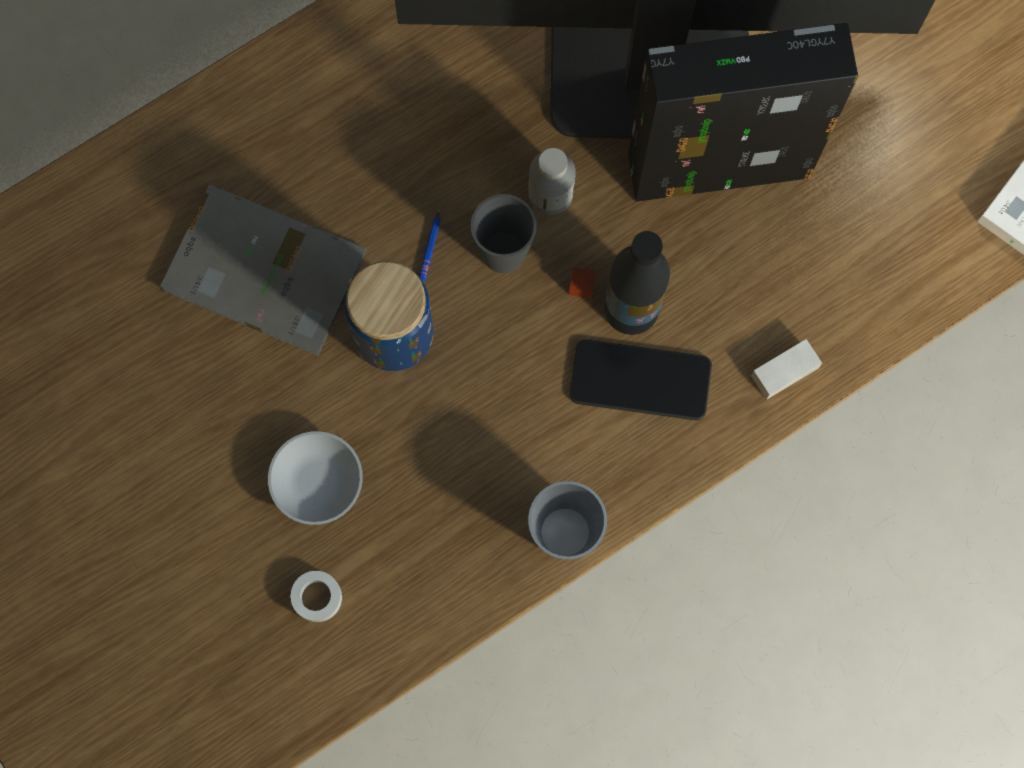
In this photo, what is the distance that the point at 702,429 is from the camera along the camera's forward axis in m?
2.041

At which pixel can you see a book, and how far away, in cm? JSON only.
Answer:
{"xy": [263, 269], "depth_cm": 206.7}

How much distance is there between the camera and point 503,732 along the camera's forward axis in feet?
8.817

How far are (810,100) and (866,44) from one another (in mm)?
317

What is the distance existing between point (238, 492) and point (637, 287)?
48.0 centimetres

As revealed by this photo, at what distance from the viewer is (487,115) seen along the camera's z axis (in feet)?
6.951

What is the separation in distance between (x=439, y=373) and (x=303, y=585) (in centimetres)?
27.0

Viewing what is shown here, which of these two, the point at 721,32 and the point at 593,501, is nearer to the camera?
the point at 593,501

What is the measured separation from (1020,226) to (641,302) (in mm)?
448

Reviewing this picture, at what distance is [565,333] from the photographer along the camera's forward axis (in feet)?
6.771

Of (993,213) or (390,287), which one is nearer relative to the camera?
(390,287)

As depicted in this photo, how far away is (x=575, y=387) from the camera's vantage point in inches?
80.40

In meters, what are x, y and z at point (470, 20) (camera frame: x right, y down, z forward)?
(-0.044, -0.382, 2.006)

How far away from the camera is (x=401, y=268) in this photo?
1.931 m

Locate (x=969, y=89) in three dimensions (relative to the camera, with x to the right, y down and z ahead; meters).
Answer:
(0.510, -0.328, 2.128)

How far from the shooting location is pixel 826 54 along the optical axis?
181.7 centimetres

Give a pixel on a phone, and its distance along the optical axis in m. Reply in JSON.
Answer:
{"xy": [641, 379], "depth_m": 2.044}

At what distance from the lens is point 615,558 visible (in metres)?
2.743
